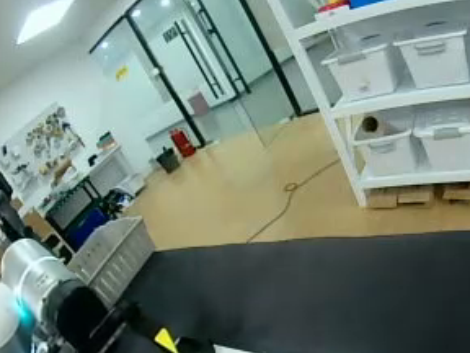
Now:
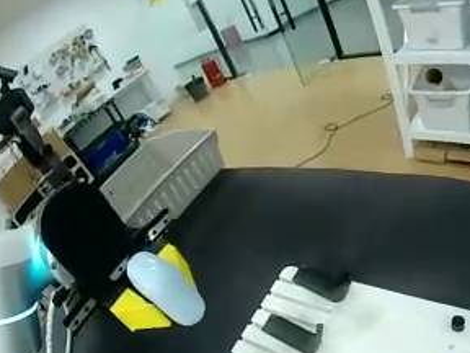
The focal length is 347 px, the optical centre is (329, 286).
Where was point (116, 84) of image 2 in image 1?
[91, 161]
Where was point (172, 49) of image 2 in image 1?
[141, 123]
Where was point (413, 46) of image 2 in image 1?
[348, 98]
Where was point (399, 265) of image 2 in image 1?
[260, 327]
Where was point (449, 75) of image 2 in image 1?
[387, 120]
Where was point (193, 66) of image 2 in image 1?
[163, 137]
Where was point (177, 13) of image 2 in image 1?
[141, 86]
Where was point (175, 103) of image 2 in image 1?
[149, 177]
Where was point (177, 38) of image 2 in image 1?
[144, 111]
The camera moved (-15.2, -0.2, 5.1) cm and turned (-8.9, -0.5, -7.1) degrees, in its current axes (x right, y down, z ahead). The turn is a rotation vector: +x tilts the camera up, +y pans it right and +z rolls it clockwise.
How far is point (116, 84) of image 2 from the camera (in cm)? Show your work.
Same point in image 1: (91, 161)
Lens distortion: too large to triangulate
Depth ≈ 308.3 cm
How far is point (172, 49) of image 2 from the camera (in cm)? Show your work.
Same point in image 1: (141, 123)
Lens distortion: too large to triangulate
Depth ≈ 352.0 cm
